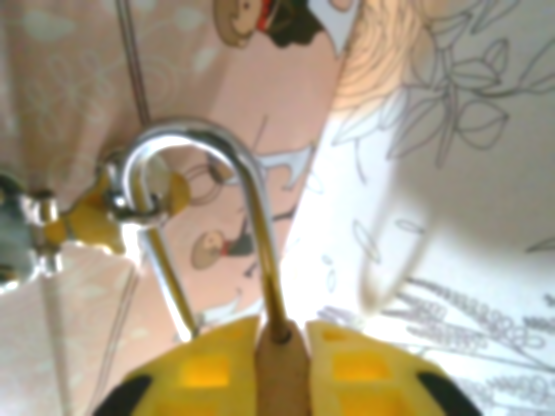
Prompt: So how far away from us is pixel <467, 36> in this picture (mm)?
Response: 67 mm

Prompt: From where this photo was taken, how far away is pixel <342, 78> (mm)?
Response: 89 mm

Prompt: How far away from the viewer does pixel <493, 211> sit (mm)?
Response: 69 mm

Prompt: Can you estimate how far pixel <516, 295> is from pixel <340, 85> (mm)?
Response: 64 mm

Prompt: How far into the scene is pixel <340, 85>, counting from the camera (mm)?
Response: 90 mm

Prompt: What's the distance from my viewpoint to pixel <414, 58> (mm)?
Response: 75 mm

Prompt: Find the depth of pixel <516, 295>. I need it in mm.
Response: 69 mm

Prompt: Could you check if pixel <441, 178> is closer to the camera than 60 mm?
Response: no

